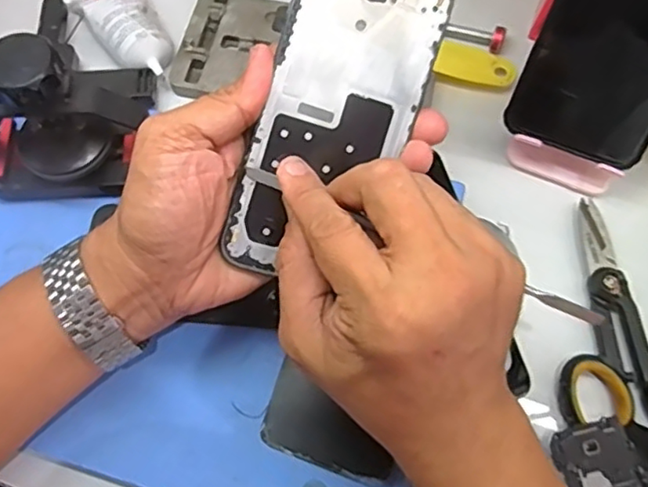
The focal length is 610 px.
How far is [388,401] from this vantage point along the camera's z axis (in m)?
0.247

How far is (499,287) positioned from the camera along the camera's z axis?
9.78 inches

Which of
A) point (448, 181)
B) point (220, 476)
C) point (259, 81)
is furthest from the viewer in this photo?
point (448, 181)

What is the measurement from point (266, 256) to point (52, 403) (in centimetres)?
12.7

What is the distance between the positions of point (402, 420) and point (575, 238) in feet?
0.638

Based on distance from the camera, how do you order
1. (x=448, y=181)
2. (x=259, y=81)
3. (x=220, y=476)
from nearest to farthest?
(x=259, y=81) < (x=220, y=476) < (x=448, y=181)

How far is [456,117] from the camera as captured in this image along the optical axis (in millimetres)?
420

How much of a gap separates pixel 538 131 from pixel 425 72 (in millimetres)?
111

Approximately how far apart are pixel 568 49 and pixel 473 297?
19.1 cm

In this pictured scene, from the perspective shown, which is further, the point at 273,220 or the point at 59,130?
the point at 59,130

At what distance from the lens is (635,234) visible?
396mm

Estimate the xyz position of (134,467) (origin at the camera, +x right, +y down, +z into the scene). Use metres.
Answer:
(-0.102, 0.118, 0.330)

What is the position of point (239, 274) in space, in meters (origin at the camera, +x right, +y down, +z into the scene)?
(-0.042, 0.014, 0.296)

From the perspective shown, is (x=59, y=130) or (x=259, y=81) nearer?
(x=259, y=81)

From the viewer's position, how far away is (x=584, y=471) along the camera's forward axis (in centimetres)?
33.7

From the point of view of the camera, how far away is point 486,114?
420 millimetres

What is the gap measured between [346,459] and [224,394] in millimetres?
74

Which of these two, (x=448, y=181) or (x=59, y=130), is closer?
(x=59, y=130)

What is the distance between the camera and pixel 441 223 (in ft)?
0.784

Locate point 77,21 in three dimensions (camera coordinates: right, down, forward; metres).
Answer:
(-0.187, -0.168, 0.439)

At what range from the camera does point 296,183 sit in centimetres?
27.0

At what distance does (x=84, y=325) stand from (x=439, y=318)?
16.2 centimetres

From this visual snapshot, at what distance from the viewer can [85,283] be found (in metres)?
0.278
